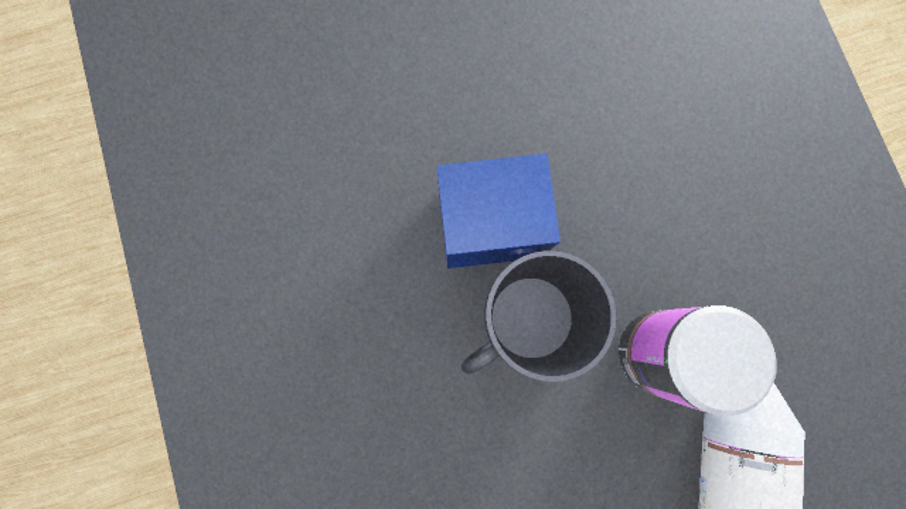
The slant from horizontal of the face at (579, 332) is 82 deg.
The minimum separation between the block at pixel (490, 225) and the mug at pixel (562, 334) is 0.6 centimeters.
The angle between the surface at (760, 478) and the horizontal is 19 deg.
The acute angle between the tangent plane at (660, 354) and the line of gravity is 0 deg.
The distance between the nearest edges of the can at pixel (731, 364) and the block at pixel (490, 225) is 9.7 centimeters.
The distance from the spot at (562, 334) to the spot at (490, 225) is 13.4 centimeters.
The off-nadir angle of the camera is 8 deg.
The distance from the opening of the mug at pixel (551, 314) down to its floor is 8.8 centimeters.
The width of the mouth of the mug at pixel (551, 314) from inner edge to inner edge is 8.6 centimeters.
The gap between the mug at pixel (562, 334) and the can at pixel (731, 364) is 3.4 centimeters.
